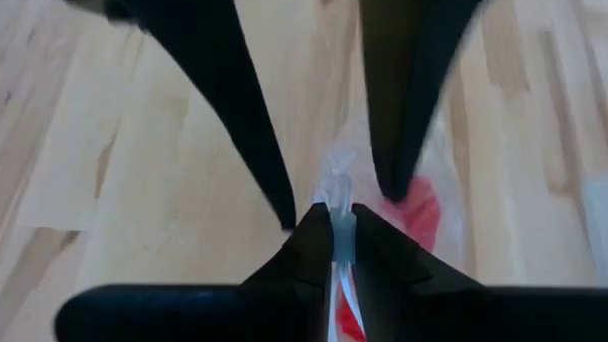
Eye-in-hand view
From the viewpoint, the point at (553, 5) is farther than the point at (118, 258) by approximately 0.14 m.
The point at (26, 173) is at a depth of 0.22 m.
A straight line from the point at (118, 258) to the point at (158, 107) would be 0.11 m long.
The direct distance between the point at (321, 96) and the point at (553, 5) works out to 0.30 m.
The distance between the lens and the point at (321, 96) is 0.27 m.
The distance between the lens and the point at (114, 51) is 0.25 m.
